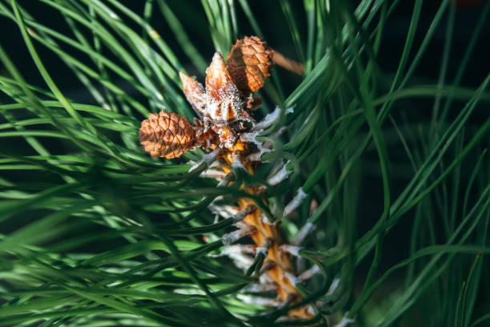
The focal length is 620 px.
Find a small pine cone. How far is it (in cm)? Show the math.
Pixel: (166, 135)
Edge pixels: (139, 131), (194, 139)
Size in the image = √((194 - 139)² + (139 - 131)²) = 56 px
Physical size ≈ 1.7 cm
Depth = focal length · physical size / size in the image = 620 · 1.7 / 56 = 18.8 cm
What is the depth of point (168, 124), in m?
0.189
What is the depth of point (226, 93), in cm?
19.7
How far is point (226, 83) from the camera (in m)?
0.196
